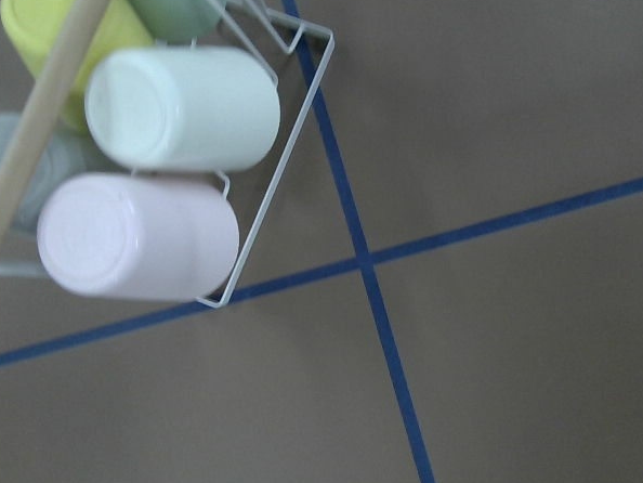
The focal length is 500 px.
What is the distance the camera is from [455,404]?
0.36 meters

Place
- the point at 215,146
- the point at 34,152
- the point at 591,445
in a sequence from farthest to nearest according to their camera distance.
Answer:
the point at 591,445
the point at 215,146
the point at 34,152

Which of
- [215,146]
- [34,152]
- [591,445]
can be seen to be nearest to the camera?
[34,152]

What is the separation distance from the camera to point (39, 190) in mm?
240

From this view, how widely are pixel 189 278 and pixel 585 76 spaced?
31.0 centimetres

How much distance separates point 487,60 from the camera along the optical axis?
1.219 feet

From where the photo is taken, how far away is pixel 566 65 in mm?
364

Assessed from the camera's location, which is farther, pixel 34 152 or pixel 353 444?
pixel 353 444

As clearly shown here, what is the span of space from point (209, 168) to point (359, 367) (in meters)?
0.18

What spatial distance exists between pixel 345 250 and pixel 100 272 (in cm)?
18.9

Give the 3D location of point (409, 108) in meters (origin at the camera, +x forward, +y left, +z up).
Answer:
(0.376, -0.066, 0.099)

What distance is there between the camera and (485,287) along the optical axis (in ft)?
1.18

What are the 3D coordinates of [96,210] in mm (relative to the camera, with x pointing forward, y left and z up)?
(227, 100, 14)

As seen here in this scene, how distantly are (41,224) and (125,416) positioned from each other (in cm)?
20.9

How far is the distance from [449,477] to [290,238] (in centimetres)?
20.5

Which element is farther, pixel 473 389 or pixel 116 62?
pixel 473 389

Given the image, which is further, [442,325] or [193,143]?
[442,325]

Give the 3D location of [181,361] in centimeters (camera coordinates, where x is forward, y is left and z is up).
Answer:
(38.3, 10.6, -9.1)

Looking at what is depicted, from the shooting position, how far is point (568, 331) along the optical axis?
35.0cm

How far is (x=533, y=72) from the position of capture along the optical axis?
36.6 centimetres

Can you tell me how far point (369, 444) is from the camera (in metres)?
0.36

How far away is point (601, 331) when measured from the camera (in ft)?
1.14

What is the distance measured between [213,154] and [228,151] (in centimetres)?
1.1
